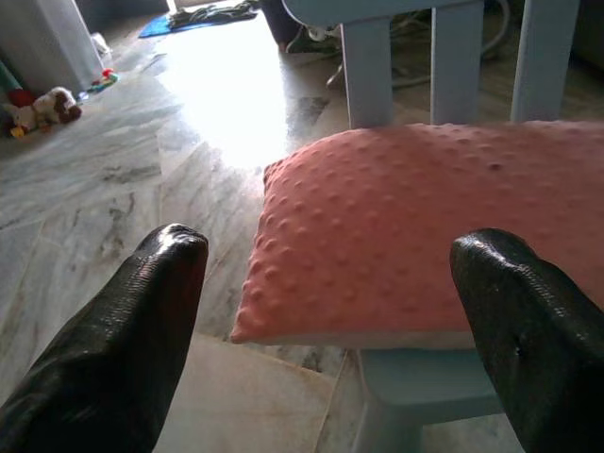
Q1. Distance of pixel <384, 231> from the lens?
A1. Looks like 28.9 cm.

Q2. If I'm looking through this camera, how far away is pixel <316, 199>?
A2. Around 32.2 cm.

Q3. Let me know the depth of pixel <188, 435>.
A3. Roughly 57.6 cm from the viewpoint.

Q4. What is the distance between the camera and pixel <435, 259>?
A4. It's roughly 27.2 cm from the lens.

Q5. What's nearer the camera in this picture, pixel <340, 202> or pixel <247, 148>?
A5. That's pixel <340, 202>.

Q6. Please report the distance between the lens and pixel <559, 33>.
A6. I'd say 38.2 cm.

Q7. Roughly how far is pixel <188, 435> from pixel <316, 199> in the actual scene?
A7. It's about 46.1 cm.

